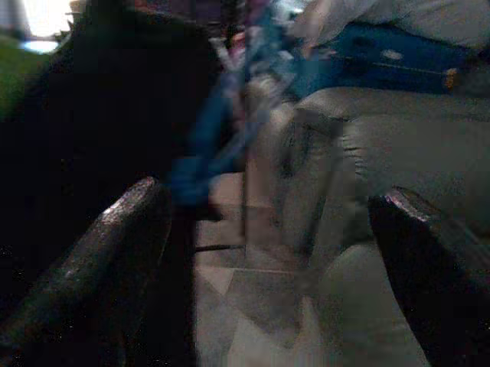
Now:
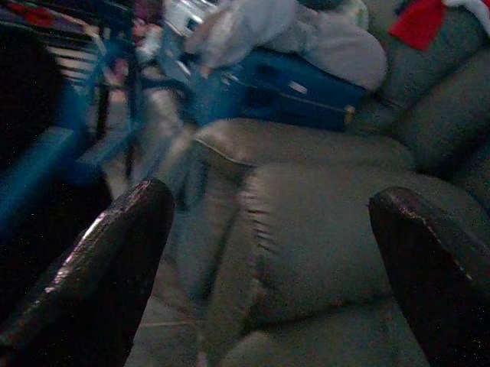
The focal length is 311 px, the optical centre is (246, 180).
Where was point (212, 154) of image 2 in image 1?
[313, 116]
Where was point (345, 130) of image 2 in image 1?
[448, 94]
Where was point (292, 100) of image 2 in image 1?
[387, 67]
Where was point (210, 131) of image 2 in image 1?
[310, 99]
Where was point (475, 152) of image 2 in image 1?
out of view
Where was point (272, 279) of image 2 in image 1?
[365, 199]
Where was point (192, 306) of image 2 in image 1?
[297, 261]
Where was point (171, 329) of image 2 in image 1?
[279, 277]
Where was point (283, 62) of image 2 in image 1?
[377, 32]
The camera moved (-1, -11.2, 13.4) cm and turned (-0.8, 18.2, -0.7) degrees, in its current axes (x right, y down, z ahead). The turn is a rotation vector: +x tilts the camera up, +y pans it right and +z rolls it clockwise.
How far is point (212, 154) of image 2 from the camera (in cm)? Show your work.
In image 1: (313, 116)
Lens distortion: small
Corrected for the turn = (313, 116) rotated by (0.8, -18.2, 0.7) degrees = (214, 113)
Parallax in y = 113 - 154 = -41 px
Pixels from centre = 113 - 180 = -67 px
Depth = (focal length * move down - pixels from centre * move ahead) / parallax = (311 * (-11.2) - (-67) * 13.4) / (-41) = (-3483.2 - (-897.8)) / (-41) = -2585.4 / (-41) = 63.1 cm
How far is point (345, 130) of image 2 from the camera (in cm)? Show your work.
In image 1: (448, 94)
Lens distortion: small
Corrected for the turn = (448, 94) rotated by (0.8, -18.2, 0.7) degrees = (330, 103)
Parallax in y = 103 - 130 = -27 px
Pixels from centre = 103 - 180 = -77 px
Depth = (focal length * move down - pixels from centre * move ahead) / parallax = (311 * (-11.2) - (-77) * 13.4) / (-27) = (-3483.2 - (-1031.8)) / (-27) = -2451.4 / (-27) = 90.8 cm
